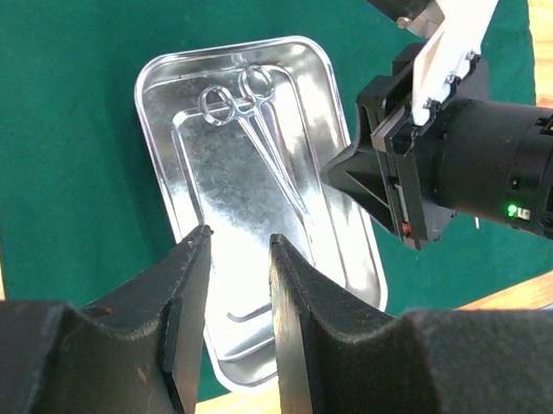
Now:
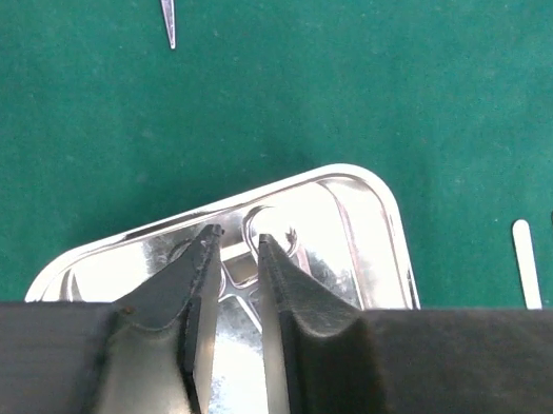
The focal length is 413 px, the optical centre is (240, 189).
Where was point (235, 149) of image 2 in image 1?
[236, 36]
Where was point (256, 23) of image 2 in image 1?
out of view
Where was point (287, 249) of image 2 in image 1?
[267, 100]
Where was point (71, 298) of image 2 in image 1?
[142, 104]
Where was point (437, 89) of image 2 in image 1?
[348, 21]
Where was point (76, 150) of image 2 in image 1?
[145, 20]
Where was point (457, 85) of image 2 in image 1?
[359, 22]
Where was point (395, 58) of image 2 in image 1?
[324, 0]
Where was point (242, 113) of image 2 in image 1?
[240, 16]
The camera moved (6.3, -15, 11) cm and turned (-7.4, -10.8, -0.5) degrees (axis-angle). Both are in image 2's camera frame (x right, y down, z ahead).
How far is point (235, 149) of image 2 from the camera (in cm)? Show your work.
In image 1: (236, 36)
Lens distortion: small
Without the rotation = (236, 36) rotated by (7.4, 10.8, 0.5) degrees = (319, -31)
Parallax in y = -31 - 149 = -180 px
Pixels from centre = -31 - 189 = -220 px
Depth = (focal length * move down - pixels from centre * move ahead) / parallax = (413 * (-15) - (-220) * 11) / (-180) = (-6195 - (-2420)) / (-180) = -3775 / (-180) = 21.0 cm
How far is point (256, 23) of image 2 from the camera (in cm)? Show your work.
In image 1: out of view, so can't triangulate
Depth ~ 20.4 cm
